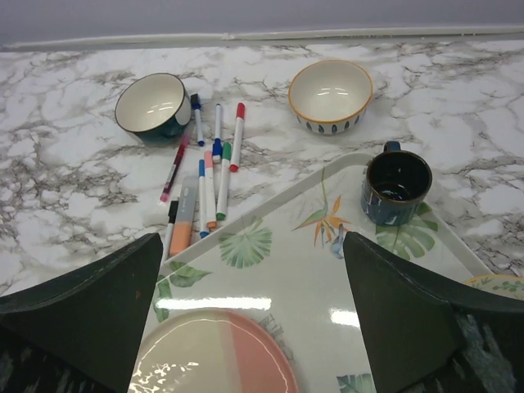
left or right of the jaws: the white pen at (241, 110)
Left.
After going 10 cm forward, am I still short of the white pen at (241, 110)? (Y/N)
Y.
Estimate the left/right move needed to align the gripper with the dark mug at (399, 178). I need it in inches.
6.4 in right.
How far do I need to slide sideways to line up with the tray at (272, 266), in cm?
1.7 cm right.
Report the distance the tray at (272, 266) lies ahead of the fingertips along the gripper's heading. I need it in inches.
Approx. 4.2 in.
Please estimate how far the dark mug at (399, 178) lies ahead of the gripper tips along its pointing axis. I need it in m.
Approx. 0.172 m.
